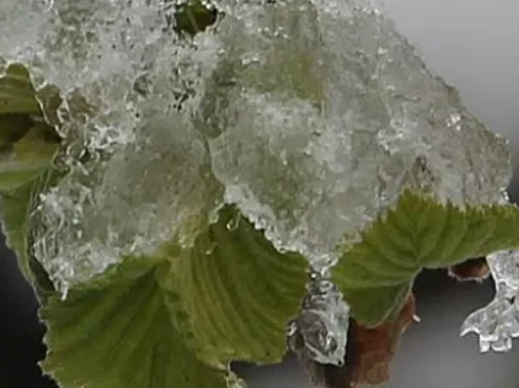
The real-world distance between the clump of snow @ (210,90) and the green leaf @ (420,249) is approximately 1.0 inches.
